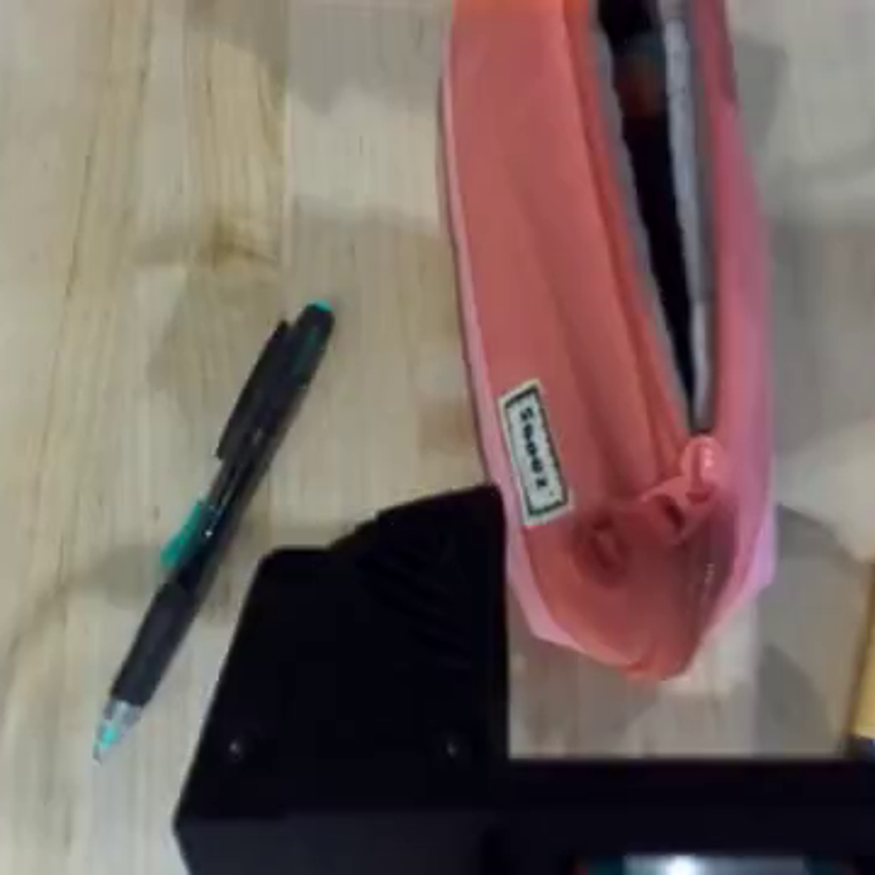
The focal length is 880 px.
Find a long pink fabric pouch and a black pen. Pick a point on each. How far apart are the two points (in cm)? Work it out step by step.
Long pink fabric pouch: at (599, 178), depth: about 18.5 cm
Black pen: at (297, 343), depth: about 27.3 cm
Gap in the image plane: about 8.7 cm
Depth gap = 27.3 - 18.5 = 8.8 cm
Straight-line distance = sqrt(gap in the image plane^2 + depth gap^2) = sqrt(8.7^2 + 8.8^2) = 12.4 cm
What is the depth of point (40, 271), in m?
0.28
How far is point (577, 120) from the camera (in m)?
0.19
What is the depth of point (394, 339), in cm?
28.4
